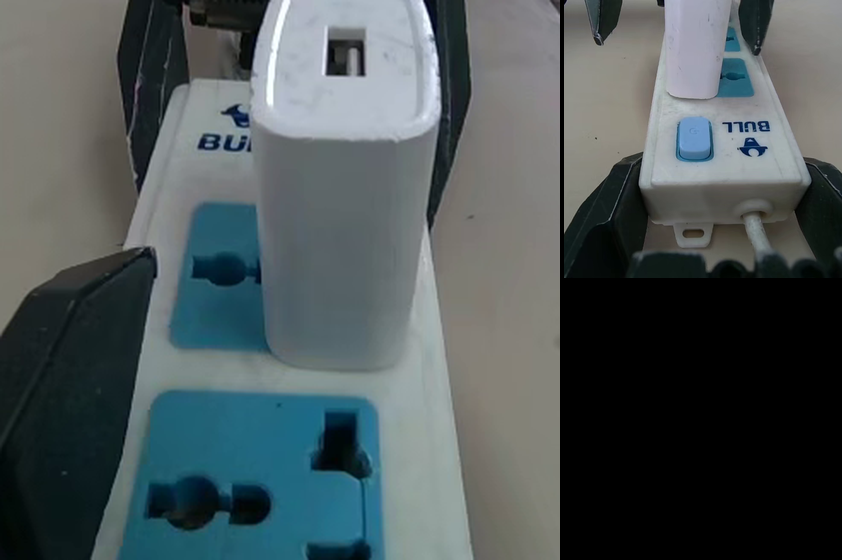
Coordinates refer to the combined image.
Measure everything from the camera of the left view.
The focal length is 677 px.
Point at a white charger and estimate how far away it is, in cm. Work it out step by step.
Pixel: (343, 171)
Edge pixels: (255, 172), (431, 180)
Size in the image = √((431 - 255)² + (180 - 172)²) = 176 px
Physical size ≈ 2.4 cm
Distance = focal length × physical size / size in the image = 677 × 2.4 / 176 = 9.2 cm
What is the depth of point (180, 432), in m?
0.102
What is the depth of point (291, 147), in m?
0.086
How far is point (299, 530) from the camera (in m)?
0.092
